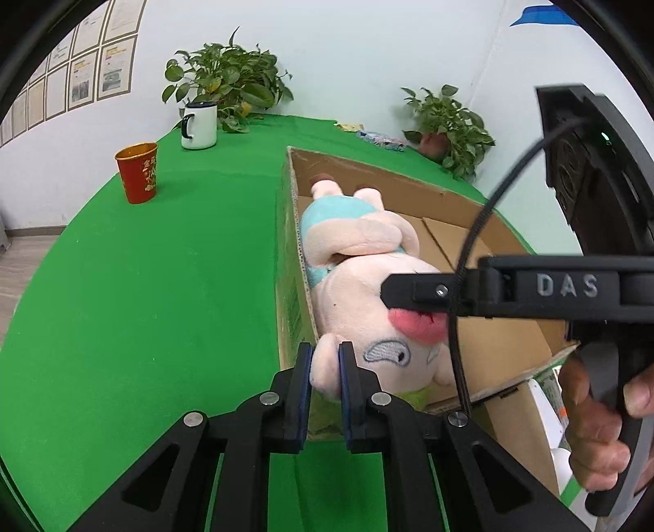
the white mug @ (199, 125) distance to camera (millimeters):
439
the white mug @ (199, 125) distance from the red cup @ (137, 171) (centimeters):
25.8
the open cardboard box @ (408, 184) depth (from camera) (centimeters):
39.0
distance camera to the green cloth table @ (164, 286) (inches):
8.7
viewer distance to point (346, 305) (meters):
0.141
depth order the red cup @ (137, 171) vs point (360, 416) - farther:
red cup @ (137, 171)
